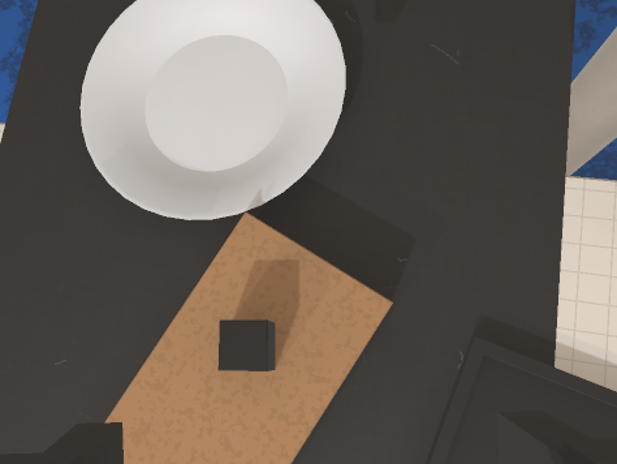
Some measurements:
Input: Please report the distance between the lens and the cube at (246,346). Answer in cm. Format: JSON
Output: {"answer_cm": 25}
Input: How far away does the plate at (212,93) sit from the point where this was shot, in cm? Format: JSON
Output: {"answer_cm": 35}
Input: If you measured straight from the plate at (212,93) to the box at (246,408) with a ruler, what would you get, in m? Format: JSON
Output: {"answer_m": 0.22}
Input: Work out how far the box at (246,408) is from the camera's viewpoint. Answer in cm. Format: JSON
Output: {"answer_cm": 27}
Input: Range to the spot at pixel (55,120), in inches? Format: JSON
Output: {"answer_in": 14}
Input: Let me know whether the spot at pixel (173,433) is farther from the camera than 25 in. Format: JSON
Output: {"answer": false}
